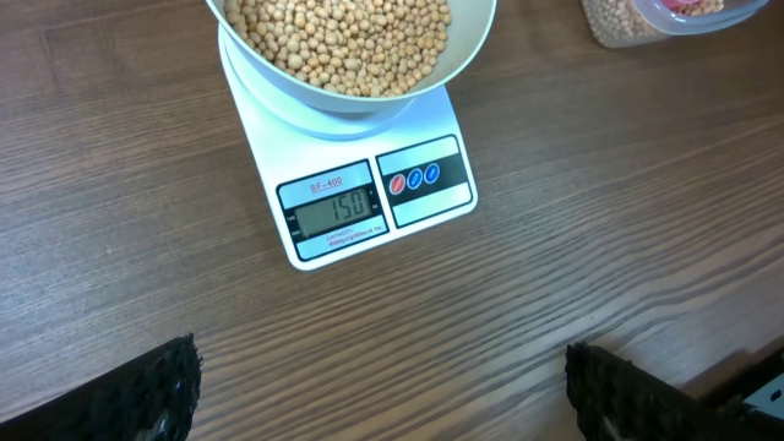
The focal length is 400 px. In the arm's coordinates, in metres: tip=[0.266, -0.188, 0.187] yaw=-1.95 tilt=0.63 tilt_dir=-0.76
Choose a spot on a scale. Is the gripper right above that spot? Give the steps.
Scale: pixel (365, 175)
Going straight down, the gripper lands at: (319, 300)
Gap right in the picture ≈ 0.028 m
Gap up in the picture ≈ 0.089 m
Picture right, in the arm's axes = (cos(yaw), sin(yaw)) = (cos(-1.95), sin(-1.95)) = (-0.370, -0.929)
Picture up, in the arm's axes = (-sin(yaw), cos(yaw)) = (0.929, -0.370)
Move = gap right × picture right + gap up × picture up = 0.028 × (-0.370, -0.929) + 0.089 × (0.929, -0.370) = (0.072, -0.059) m
New position = tip + move = (0.266, -0.188) + (0.072, -0.059) = (0.338, -0.247) m
Distance to move = √(0.072² + (-0.059)²) = 0.093 m
Lined up (within 0.02 m)? 0.093 ≥ 0.02, so no
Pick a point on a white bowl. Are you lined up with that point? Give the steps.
White bowl: pixel (333, 104)
Going straight down, the gripper lands at: (319, 300)
Gap right in the picture ≈ -0.003 m
Gap up in the picture ≈ 0.111 m
Picture right, in the arm's axes = (cos(yaw), sin(yaw)) = (cos(-1.95), sin(-1.95)) = (-0.370, -0.929)
Picture up, in the arm's axes = (-sin(yaw), cos(yaw)) = (0.929, -0.370)
Move = gap right × picture right + gap up × picture up = -0.003 × (-0.370, -0.929) + 0.111 × (0.929, -0.370) = (0.104, -0.038) m
New position = tip + move = (0.266, -0.188) + (0.104, -0.038) = (0.370, -0.226) m
Distance to move = √(0.104² + (-0.038)²) = 0.111 m
Lined up (within 0.02 m)? 0.111 ≥ 0.02, so no
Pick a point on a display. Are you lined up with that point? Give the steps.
Display: pixel (341, 208)
Going straight down, the gripper lands at: (319, 300)
Gap right in the picture ≈ 0.012 m
Gap up in the picture ≈ 0.065 m
Picture right, in the arm's axes = (cos(yaw), sin(yaw)) = (cos(-1.95), sin(-1.95)) = (-0.370, -0.929)
Picture up, in the arm's axes = (-sin(yaw), cos(yaw)) = (0.929, -0.370)
Move = gap right × picture right + gap up × picture up = 0.012 × (-0.370, -0.929) + 0.065 × (0.929, -0.370) = (0.056, -0.035) m
New position = tip + move = (0.266, -0.188) + (0.056, -0.035) = (0.322, -0.223) m
Distance to move = √(0.056² + (-0.035)²) = 0.066 m
Lined up (within 0.02 m)? 0.066 ≥ 0.02, so no
